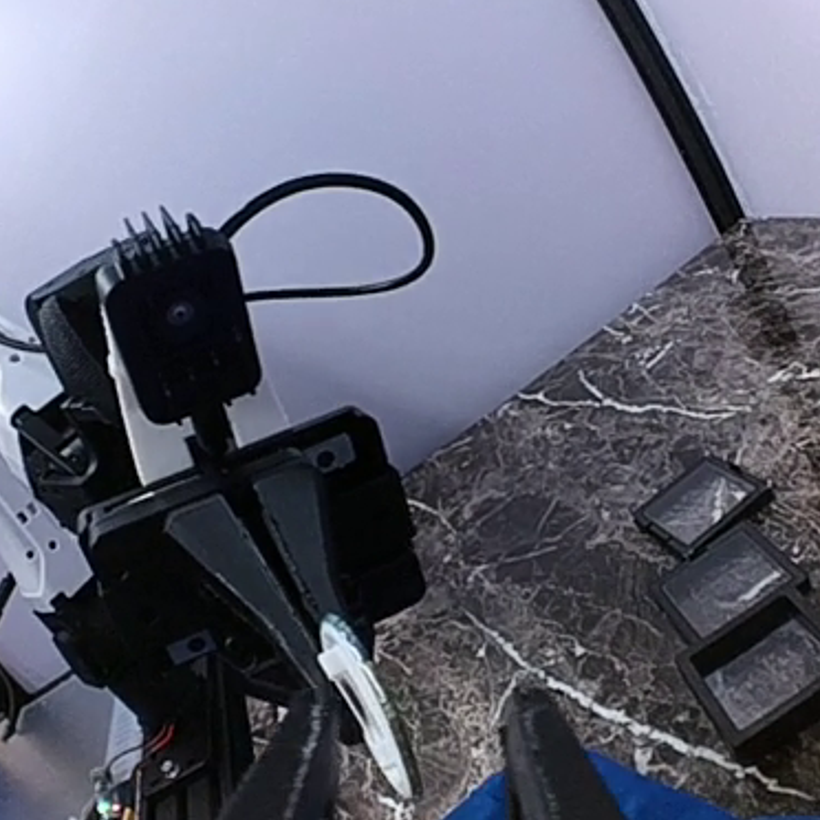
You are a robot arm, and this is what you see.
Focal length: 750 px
> How far should I advance the hand so its fingertips are level with the small dark square tray at pixel x=715, y=494?
Around 29.4cm.
> To get my fingers lined up with the small dark square tray at pixel x=715, y=494, which way and how far do I move sideways?
18.1cm to the right.
